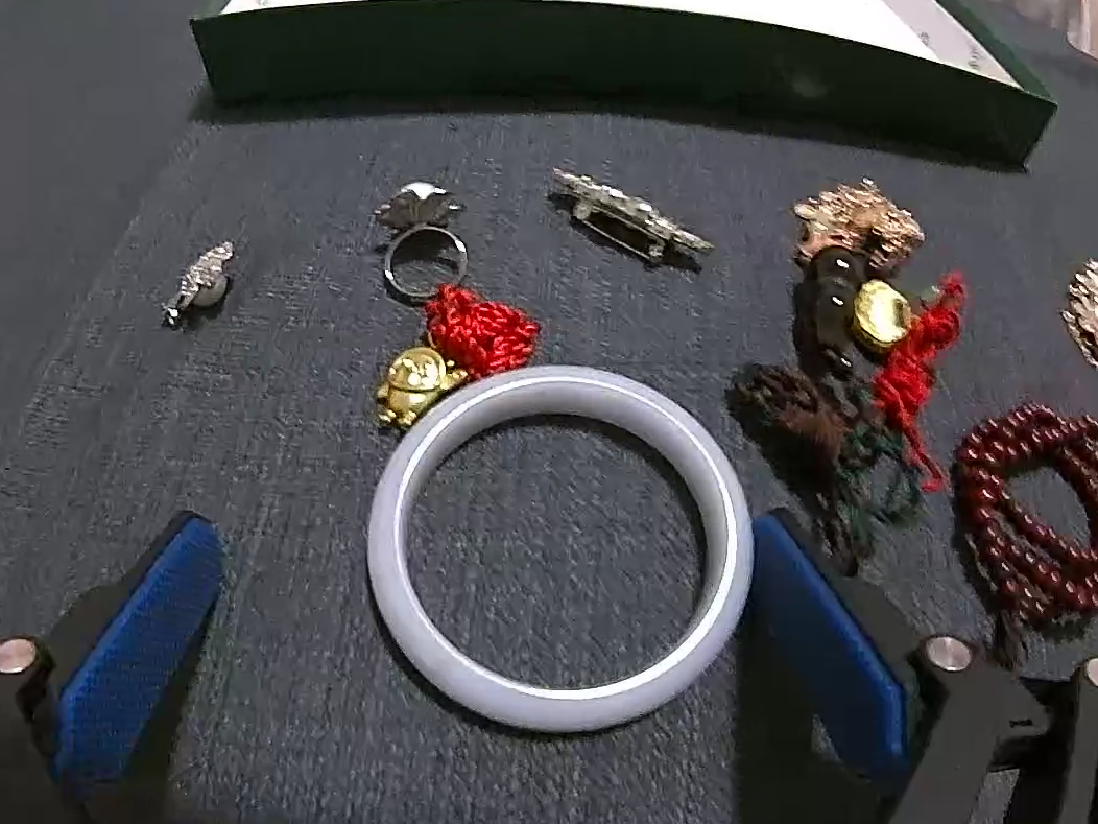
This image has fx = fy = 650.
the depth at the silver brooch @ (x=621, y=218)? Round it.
16 centimeters.

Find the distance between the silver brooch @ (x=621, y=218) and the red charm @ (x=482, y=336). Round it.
5 centimeters.

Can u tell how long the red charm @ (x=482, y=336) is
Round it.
2 centimeters.

